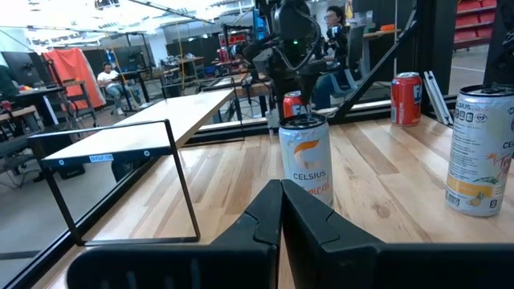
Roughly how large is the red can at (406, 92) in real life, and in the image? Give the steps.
Actual size ≈ 13.0 cm
Edge pixels: (406, 72), (406, 125)
Size in the image = 125 - 72 = 53 px
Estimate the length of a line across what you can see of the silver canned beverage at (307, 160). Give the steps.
Actual size ≈ 5.5 cm
Edge pixels: (283, 163), (330, 158)
Size in the image = √((330 - 283)² + (163 - 158)²) = 47 px
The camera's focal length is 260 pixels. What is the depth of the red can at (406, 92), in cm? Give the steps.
Depth = focal length × actual size / size in the image = 260 × 13.0 / 53 = 63.8 cm
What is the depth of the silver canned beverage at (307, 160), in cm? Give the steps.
Depth = focal length × actual size / size in the image = 260 × 5.5 / 47 = 30.4 cm
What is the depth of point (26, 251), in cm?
186.3
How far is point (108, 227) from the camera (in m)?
0.437
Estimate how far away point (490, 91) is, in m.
0.286
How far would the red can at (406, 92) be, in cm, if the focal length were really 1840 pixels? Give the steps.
Depth = focal length × actual size / size in the image = 1840 × 13.0 / 53 = 451.3 cm
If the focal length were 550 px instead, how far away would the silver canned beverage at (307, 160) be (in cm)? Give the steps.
Depth = focal length × actual size / size in the image = 550 × 5.5 / 47 = 64.4 cm
